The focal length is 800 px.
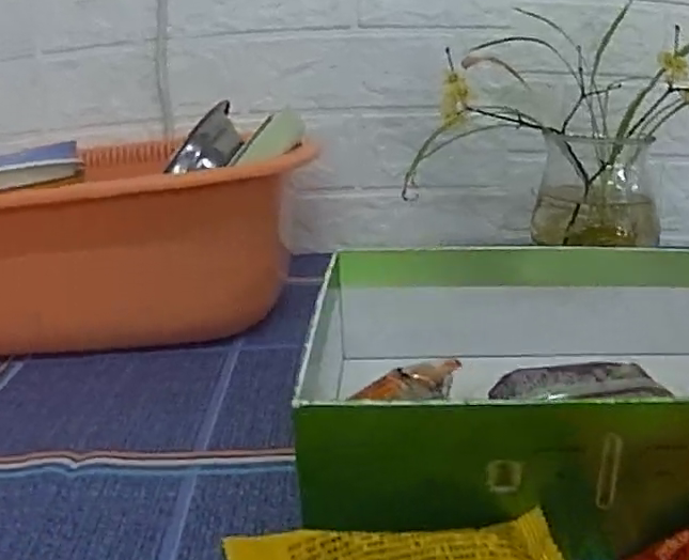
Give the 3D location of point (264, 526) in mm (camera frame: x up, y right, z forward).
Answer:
(-100, -33, 313)

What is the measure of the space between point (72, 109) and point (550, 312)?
1.601ft

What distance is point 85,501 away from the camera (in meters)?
0.336

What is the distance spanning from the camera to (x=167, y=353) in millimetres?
510

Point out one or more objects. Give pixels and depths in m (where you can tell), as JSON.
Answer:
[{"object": "orange basin", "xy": [95, 262], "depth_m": 0.478}, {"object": "glass vase", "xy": [596, 204]}, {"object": "green box", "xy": [627, 470], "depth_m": 0.261}]

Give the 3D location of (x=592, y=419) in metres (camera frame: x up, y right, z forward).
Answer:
(-0.046, 0.083, 0.256)

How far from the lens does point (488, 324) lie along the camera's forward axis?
0.462 metres

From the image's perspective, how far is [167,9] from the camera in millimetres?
687

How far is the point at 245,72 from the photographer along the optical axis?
70.4cm

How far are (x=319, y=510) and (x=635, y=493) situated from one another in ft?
0.372

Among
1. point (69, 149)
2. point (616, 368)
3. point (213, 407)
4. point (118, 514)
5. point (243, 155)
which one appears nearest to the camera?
point (118, 514)

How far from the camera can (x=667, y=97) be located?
59.0 cm

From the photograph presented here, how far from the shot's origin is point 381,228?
745 mm

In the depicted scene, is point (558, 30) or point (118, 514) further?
point (558, 30)

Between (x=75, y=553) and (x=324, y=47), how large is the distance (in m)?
0.521

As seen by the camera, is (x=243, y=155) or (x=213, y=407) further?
(x=243, y=155)

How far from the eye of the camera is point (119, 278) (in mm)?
484

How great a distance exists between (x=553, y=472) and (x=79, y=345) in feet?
1.156
